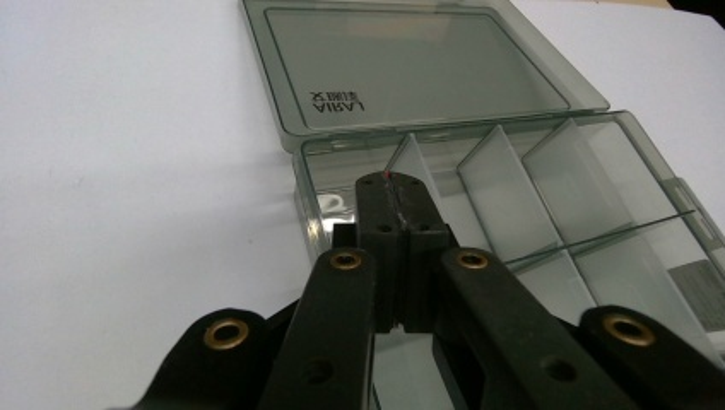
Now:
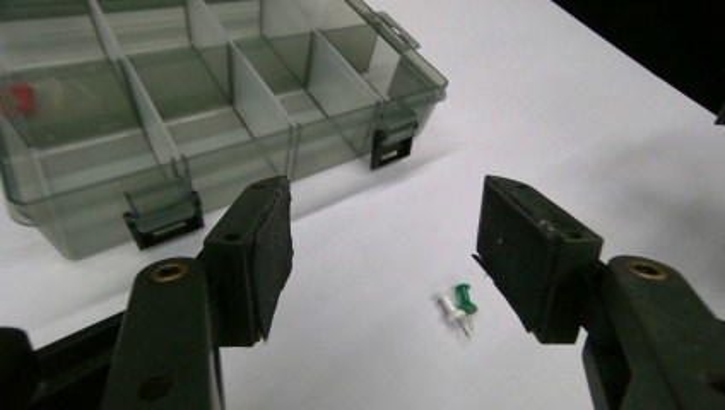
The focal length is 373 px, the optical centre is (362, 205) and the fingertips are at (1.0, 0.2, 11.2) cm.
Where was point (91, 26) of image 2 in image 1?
[391, 155]
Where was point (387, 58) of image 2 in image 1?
[681, 247]
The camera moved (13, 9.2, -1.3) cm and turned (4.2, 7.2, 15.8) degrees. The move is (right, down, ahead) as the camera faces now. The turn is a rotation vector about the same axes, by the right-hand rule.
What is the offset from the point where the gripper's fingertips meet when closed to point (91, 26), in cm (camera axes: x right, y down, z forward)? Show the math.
In image 1: (391, 155)
Lens distortion: small
Corrected for the turn = (391, 155) rotated by (-4.2, -7.2, -15.8) degrees = (334, 183)
Disparity in x = 334 - 91 = 243 px
Pixels from centre = 334 - 362 = -28 px
Depth = (focal length * move right - pixels from centre * move ahead) / disparity = (373 * 13 - (-28) * (-1.3)) / 243 = (4849 - 36.4) / 243 = 4812.6 / 243 = 19.8 cm
Right of the camera ~ -14.6 cm
Down from the camera ~ -9.6 cm
Offset = (right, down, depth) - fingertips = (-14.6, -9.6, 19.8) - (1.0, 0.2, 11.2) = (-15.6, -9.8, 8.6) cm
Between the fingers? no
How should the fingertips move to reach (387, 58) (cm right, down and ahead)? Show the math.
In image 1: (681, 247)
Lens distortion: small
Corrected for the turn = (681, 247) rotated by (-4.2, -7.2, -15.8) degrees = (611, 195)
Disparity in x = 611 - 387 = 224 px
Pixels from centre = 611 - 362 = 249 px
Depth = (focal length * move right - pixels from centre * move ahead) / disparity = (373 * 13 - 249 * (-1.3)) / 224 = (4849 - (-323.7)) / 224 = 5172.7 / 224 = 23.1 cm
Right of the camera = (x - centre x) * depth / focal length = (387 - 362) * 23.1 / 373 = 1.5 cm
Down from the camera = (y - centre y) * depth / focal length = (58 - 205) * 23.1 / 373 = -9.1 cm
Offset = (right, down, depth) - fingertips = (1.5, -9.1, 23.1) - (1.0, 0.2, 11.2) = (0.5, -9.3, 11.9) cm
Between the fingers? no
